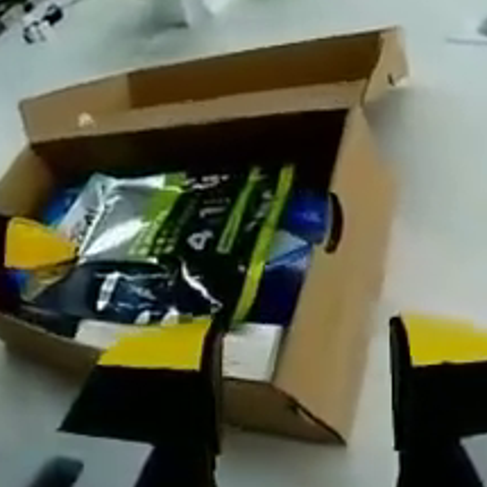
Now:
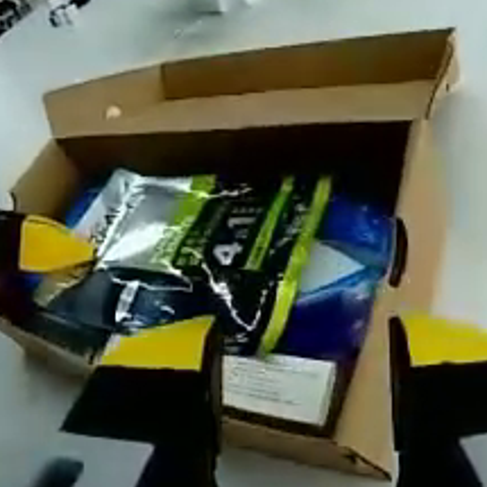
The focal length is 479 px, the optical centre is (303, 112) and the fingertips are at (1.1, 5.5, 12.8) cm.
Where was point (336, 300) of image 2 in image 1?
[281, 271]
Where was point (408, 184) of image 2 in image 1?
[342, 165]
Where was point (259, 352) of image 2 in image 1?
[229, 326]
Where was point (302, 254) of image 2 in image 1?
[268, 237]
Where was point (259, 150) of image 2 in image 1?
[217, 146]
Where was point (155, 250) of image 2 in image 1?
[132, 242]
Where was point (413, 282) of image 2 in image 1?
[352, 253]
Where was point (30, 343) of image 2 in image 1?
[15, 336]
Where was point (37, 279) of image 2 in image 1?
[22, 277]
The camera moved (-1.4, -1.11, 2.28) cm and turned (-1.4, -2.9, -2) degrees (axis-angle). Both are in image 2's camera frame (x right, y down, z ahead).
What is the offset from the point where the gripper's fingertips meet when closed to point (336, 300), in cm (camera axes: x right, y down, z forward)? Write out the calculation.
Same point in image 1: (281, 271)
Lens distortion: too large to triangulate
Estimated depth ~ 19.2 cm
Right of the camera ~ 1.4 cm
Down from the camera ~ 8.0 cm
Offset = (right, down, depth) - fingertips = (1.4, 8.0, 19.2) - (1.1, 5.5, 12.8) = (0.3, 2.5, 6.4) cm
Between the fingers? no
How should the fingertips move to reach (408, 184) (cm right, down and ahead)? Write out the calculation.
Same point in image 1: (342, 165)
Lens distortion: too large to triangulate
Estimated depth ~ 19.0 cm
Right of the camera ~ 4.3 cm
Down from the camera ~ 3.0 cm
Offset = (right, down, depth) - fingertips = (4.3, 3.0, 19.0) - (1.1, 5.5, 12.8) = (3.2, -2.5, 6.2) cm
Between the fingers? no
